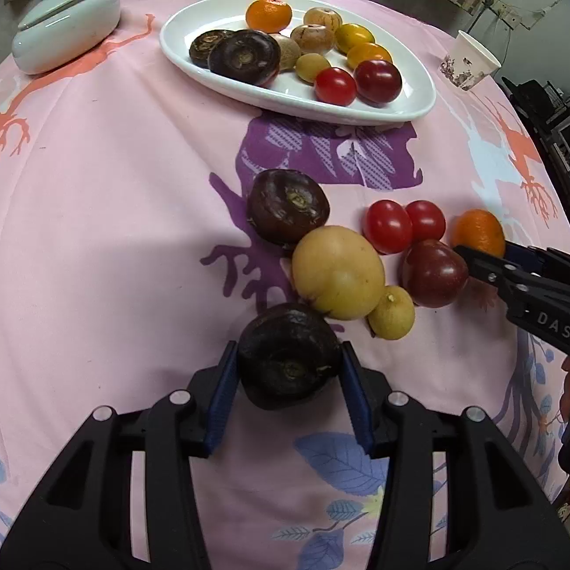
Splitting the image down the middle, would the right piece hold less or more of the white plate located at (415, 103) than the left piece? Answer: more
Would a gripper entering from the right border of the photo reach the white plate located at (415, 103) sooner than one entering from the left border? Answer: yes
